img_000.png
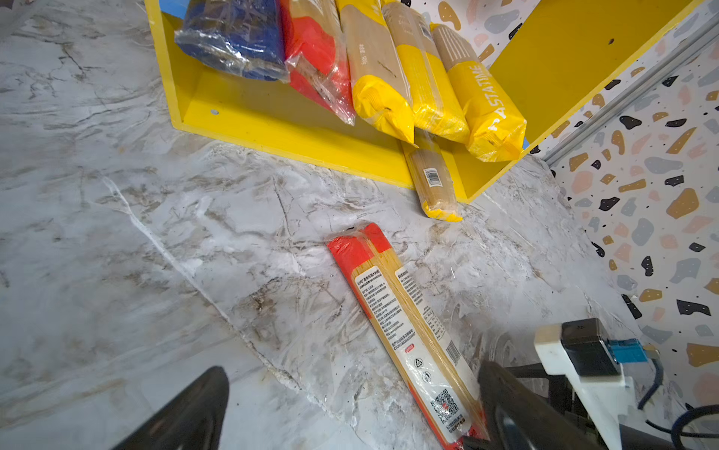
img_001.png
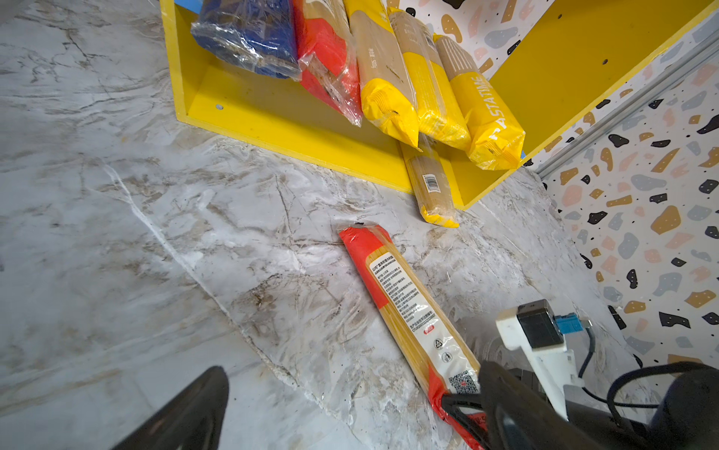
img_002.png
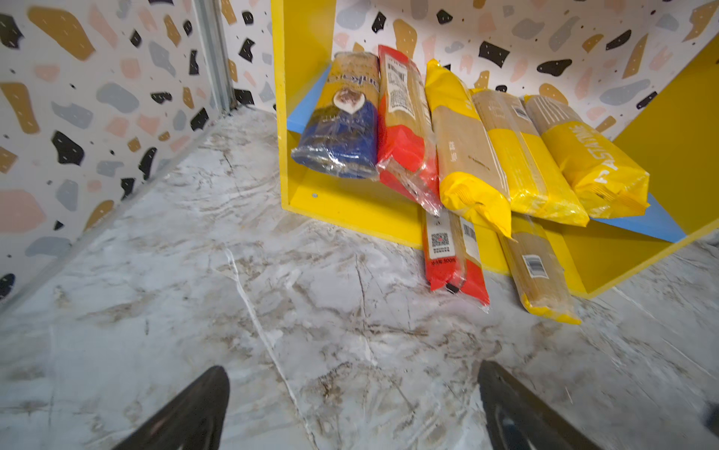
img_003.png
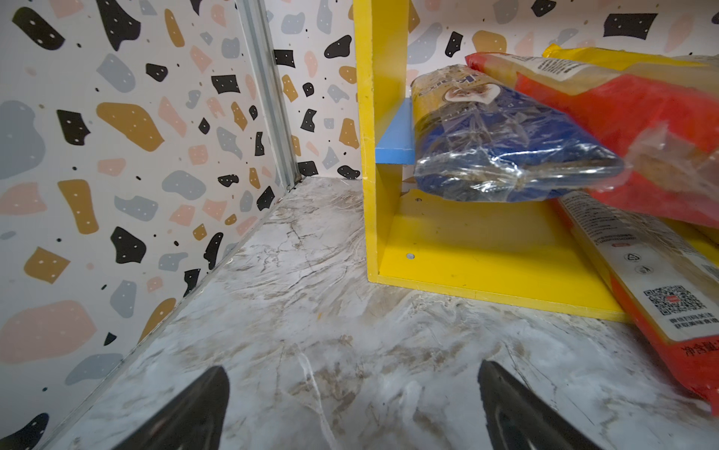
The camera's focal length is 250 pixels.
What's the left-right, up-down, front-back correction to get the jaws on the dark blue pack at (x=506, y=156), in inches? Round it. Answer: right by 3 inches, then up by 3 inches, then forward by 2 inches
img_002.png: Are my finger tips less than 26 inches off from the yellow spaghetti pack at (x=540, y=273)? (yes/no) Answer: yes
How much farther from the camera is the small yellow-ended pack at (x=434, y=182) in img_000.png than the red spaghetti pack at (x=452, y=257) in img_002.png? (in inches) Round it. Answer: 3 inches
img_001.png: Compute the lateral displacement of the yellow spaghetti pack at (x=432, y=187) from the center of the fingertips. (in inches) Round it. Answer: right by 5 inches
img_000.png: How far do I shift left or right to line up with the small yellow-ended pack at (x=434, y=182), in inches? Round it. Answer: right by 5 inches
